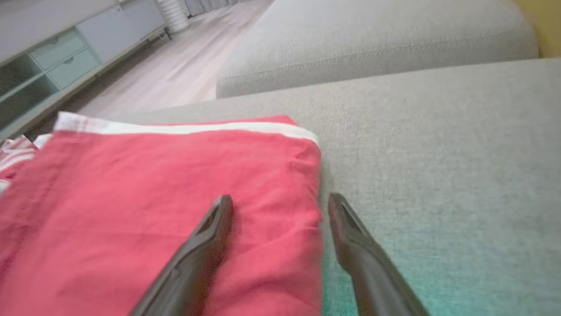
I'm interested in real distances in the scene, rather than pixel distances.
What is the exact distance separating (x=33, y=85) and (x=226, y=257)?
237.0 centimetres

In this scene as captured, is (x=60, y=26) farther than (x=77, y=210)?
Yes

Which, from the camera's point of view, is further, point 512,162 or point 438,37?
point 438,37

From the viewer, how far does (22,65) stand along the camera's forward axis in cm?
155.9

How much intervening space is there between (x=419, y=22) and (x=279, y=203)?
0.418 m

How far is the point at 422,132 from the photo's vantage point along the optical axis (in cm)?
15.7

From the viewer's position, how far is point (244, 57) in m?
0.485

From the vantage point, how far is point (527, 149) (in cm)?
12.5

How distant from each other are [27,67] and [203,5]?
2.558 metres

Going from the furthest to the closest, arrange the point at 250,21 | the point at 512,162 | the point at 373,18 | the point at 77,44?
1. the point at 250,21
2. the point at 77,44
3. the point at 373,18
4. the point at 512,162

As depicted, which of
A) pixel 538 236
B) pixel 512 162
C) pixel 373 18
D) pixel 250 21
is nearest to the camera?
pixel 538 236

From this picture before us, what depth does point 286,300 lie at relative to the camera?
7.0cm

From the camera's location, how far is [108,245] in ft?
0.304

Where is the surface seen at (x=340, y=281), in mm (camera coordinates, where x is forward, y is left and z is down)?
(99, -26, 54)

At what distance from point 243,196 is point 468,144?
0.434ft

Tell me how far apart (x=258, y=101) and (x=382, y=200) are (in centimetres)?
18.3

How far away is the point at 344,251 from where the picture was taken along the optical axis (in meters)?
0.080

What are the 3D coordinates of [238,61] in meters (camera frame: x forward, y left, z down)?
(0.488, 0.083, -0.188)

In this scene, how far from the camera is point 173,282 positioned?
0.064 meters

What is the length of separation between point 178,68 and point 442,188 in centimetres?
206.8

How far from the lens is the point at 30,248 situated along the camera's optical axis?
0.316ft

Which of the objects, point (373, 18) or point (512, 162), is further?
point (373, 18)

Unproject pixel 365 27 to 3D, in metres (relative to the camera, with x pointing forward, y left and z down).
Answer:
(0.408, -0.138, -0.211)
